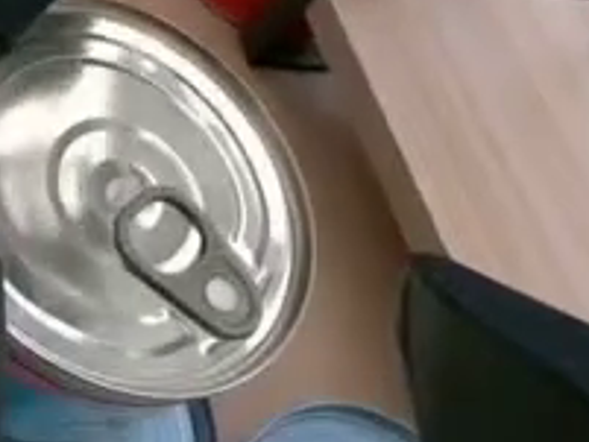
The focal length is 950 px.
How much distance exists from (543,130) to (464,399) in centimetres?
26.4

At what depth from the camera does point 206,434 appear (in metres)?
0.227

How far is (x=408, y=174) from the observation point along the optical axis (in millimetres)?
297

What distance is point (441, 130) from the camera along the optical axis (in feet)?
1.034

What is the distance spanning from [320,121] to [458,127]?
5.4 cm

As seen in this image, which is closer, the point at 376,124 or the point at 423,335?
the point at 423,335

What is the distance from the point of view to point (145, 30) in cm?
20.2

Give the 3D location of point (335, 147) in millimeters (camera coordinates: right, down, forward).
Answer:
(13, -27, 352)

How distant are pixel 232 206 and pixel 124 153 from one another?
0.025 metres

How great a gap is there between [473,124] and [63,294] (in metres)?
0.192

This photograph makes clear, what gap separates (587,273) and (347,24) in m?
0.106

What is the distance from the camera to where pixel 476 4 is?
36.3 cm

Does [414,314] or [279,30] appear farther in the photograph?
[279,30]

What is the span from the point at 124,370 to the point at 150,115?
0.056m

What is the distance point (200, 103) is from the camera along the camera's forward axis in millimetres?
204

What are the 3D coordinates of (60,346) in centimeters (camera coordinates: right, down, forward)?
(-4.0, 2.2, 16.2)

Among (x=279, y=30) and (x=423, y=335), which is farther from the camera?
(x=279, y=30)

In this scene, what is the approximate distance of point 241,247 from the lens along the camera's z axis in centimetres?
19.4

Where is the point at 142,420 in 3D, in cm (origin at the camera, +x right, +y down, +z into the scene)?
(-3.5, 4.5, 21.7)

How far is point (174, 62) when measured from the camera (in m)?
0.203

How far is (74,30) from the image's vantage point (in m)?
0.193
